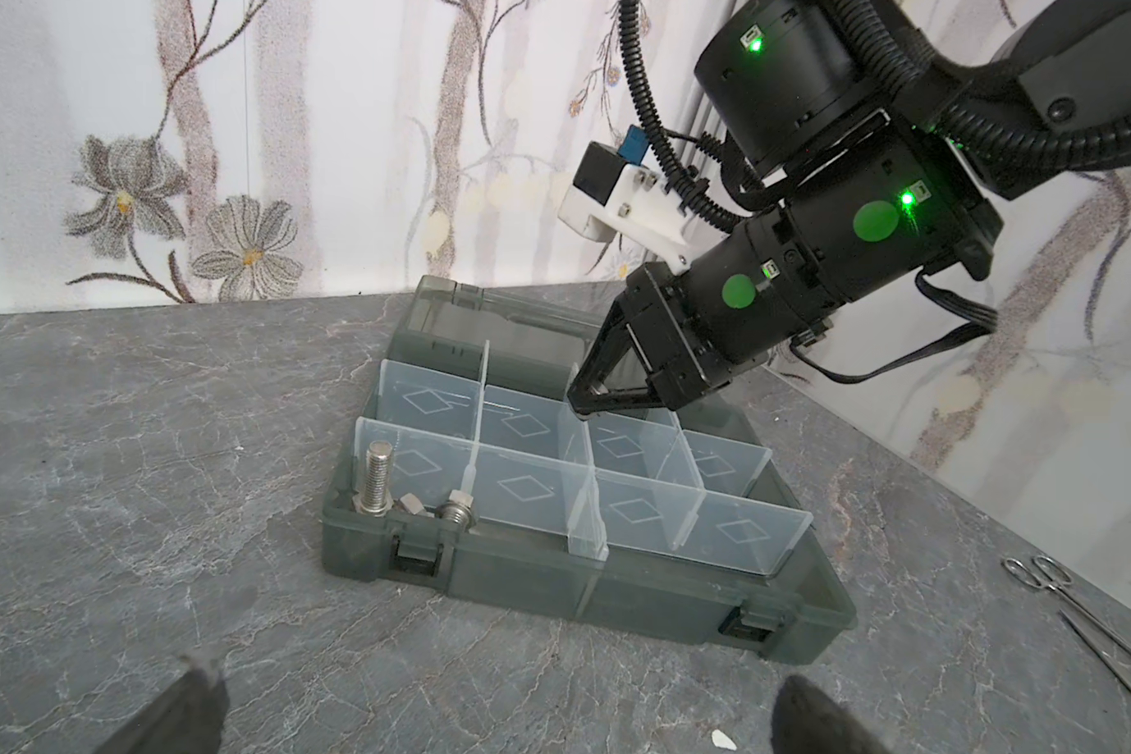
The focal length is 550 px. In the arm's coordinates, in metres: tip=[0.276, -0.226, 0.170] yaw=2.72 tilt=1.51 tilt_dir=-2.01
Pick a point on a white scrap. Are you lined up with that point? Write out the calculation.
White scrap: at (724, 741)
Where the gripper would land if it went straight down: below the image
Offset right in the image ≈ 0.156 m
Offset up in the image ≈ 0.093 m
Image right, in the arm's axes = (cos(yaw), sin(yaw)) = (cos(2.72), sin(2.72)) = (-0.912, 0.409)
Image up, in the arm's axes = (-sin(yaw), cos(yaw)) = (-0.409, -0.912)
Move = offset right × image right + offset up × image up = 0.156 × (-0.912, 0.409) + 0.093 × (-0.409, -0.912) = (-0.180, -0.021) m
Goal = tip + move = (0.276, -0.226) + (-0.180, -0.021) = (0.096, -0.247) m
Length of the move = √((-0.180)² + (-0.021)²) = 0.181 m
Lined up (within 0.02 m)? 0.181 ≥ 0.02, so no
